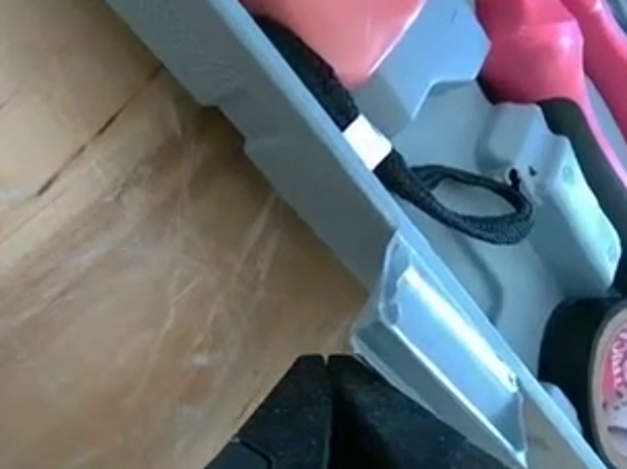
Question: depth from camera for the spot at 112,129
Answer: Approximately 3.9 inches.

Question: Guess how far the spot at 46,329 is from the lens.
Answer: 3.5 inches or so.

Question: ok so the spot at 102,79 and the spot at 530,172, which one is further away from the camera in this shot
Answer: I think the spot at 530,172.

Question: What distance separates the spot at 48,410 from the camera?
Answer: Approximately 3.4 inches.

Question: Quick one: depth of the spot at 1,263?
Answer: I'd say 3.3 inches.

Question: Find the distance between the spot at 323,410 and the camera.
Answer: Somewhere near 3.2 inches.

